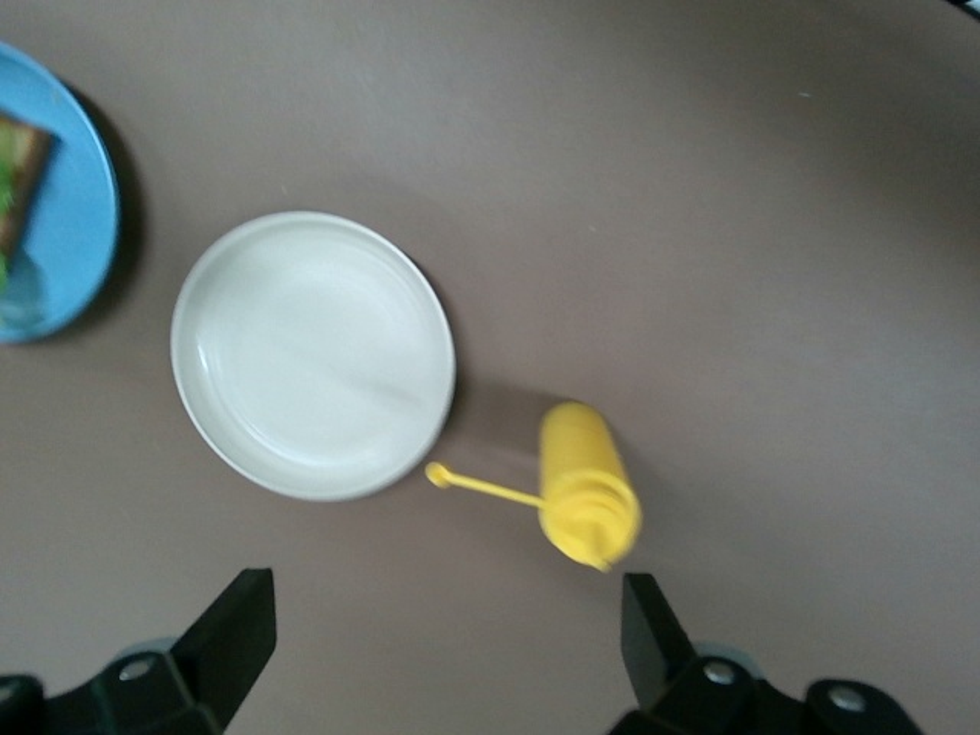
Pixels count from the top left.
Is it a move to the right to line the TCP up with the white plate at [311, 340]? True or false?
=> False.
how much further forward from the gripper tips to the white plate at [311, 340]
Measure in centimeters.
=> 26.8 cm.
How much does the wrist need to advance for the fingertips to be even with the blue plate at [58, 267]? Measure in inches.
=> 11.0 in.
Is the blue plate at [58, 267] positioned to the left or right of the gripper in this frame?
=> Left.
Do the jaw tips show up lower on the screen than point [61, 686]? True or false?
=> False.
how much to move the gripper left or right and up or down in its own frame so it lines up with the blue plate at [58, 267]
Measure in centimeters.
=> 30.3 cm to the left and 10.3 cm up.
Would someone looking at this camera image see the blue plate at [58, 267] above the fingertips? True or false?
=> True.
